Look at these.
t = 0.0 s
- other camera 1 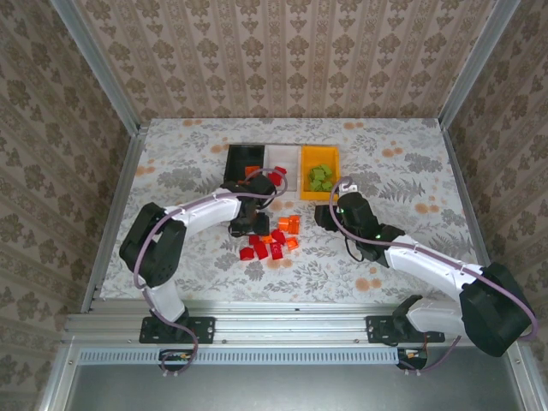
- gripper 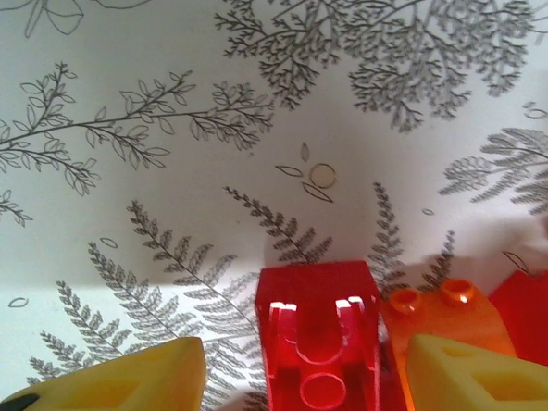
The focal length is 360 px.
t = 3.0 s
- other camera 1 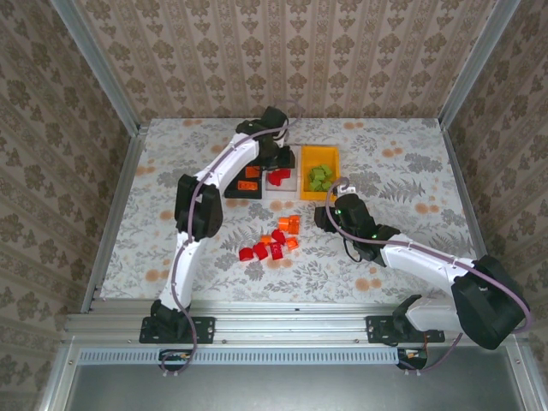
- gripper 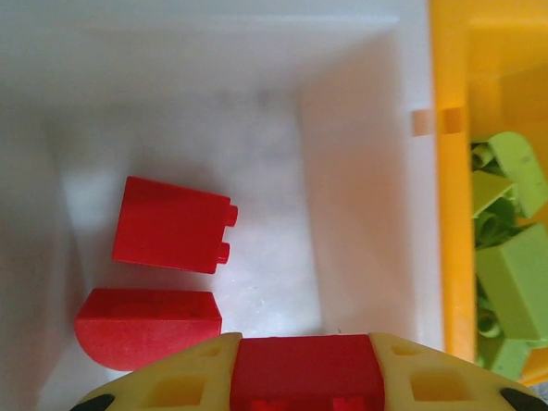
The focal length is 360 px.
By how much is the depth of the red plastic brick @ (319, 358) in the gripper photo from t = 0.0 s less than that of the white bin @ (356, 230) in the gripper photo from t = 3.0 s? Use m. 0.026 m
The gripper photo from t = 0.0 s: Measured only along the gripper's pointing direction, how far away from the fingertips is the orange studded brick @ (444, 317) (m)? around 0.011 m
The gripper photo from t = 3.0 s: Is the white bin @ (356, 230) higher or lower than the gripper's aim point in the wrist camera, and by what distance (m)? 0.015 m up
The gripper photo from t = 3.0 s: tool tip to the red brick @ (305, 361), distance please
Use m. around 0.021 m
